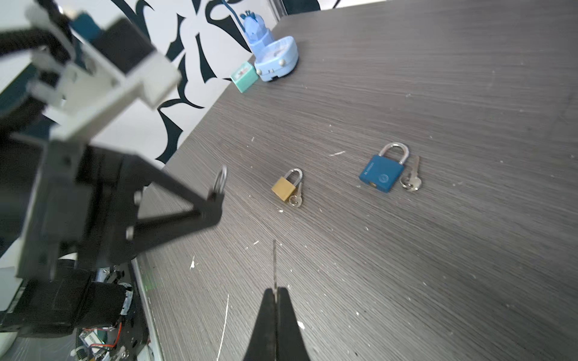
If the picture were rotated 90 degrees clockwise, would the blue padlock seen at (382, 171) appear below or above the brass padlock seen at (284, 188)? Below
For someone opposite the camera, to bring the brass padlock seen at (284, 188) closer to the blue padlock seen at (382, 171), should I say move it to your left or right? Left
